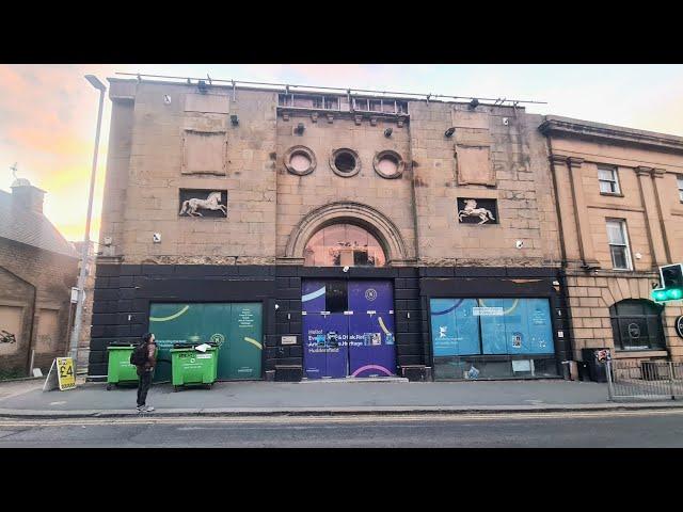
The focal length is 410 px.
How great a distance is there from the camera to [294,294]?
50.0 ft

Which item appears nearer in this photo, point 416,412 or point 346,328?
point 416,412

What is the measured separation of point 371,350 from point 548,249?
8.68 metres

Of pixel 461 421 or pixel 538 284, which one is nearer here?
pixel 461 421

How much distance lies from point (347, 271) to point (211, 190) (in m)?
6.02

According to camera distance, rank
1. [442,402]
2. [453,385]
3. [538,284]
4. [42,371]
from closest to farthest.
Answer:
[442,402] → [453,385] → [538,284] → [42,371]

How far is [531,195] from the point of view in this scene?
17.6 meters

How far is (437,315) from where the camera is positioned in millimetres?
15828

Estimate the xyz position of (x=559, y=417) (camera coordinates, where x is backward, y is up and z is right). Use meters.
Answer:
(-9.54, -3.76, 5.08)

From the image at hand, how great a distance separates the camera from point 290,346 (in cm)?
1478

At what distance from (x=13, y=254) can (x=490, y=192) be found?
22.1 metres

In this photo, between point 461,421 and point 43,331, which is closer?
point 461,421

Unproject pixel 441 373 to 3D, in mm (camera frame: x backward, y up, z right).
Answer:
(-15359, -4416, 3737)

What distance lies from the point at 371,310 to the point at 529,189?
28.7 feet

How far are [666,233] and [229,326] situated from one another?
772 inches

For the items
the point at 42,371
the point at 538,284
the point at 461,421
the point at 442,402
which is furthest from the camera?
the point at 42,371

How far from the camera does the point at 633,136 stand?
1881 centimetres

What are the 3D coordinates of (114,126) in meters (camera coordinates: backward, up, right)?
(-15.75, 4.98, -8.71)

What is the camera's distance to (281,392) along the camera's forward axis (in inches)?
488

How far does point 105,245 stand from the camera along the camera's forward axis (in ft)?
48.6

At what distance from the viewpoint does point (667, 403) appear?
11211 mm

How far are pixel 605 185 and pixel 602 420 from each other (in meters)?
13.4

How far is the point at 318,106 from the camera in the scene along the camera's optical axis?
16.9 meters
